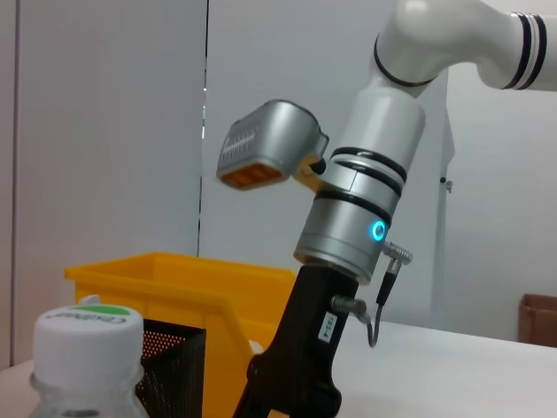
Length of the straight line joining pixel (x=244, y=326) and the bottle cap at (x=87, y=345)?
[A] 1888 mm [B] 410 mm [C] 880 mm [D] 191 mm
B
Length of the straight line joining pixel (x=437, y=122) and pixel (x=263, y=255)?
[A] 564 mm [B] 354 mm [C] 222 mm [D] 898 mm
B
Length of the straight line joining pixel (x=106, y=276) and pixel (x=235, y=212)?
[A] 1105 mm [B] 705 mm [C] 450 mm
C
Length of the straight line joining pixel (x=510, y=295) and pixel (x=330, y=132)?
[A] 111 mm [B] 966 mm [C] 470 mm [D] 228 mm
B
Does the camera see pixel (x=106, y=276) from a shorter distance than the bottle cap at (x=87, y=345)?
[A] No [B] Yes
A
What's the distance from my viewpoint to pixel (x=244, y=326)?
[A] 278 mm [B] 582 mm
B
